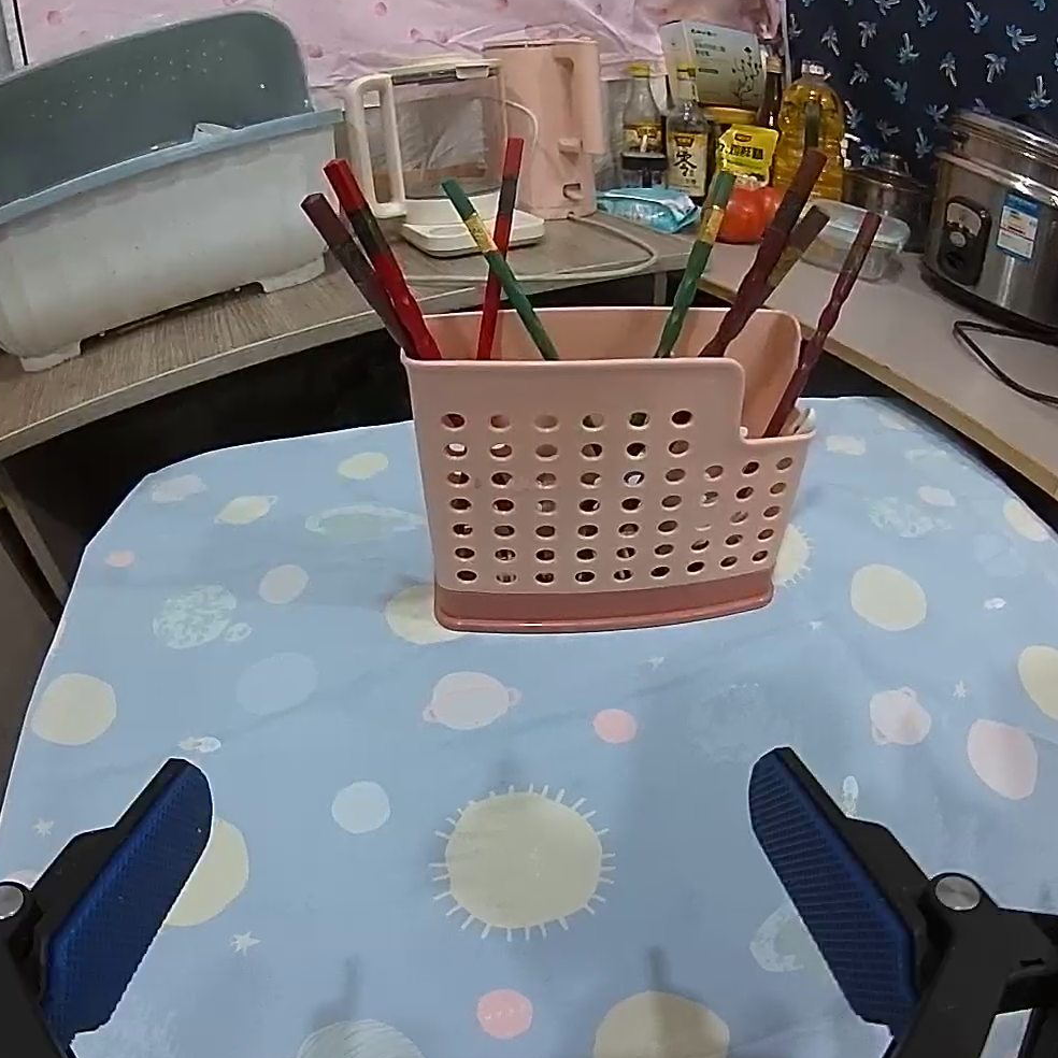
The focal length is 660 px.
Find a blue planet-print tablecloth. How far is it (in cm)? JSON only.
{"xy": [539, 877], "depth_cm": 23.4}
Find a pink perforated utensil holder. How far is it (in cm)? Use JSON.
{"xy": [598, 501], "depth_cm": 28.5}
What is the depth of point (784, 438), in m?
0.268
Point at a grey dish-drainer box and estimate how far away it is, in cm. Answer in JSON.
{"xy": [141, 211], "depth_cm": 47.3}
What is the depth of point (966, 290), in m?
0.595
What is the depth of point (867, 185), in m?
0.768
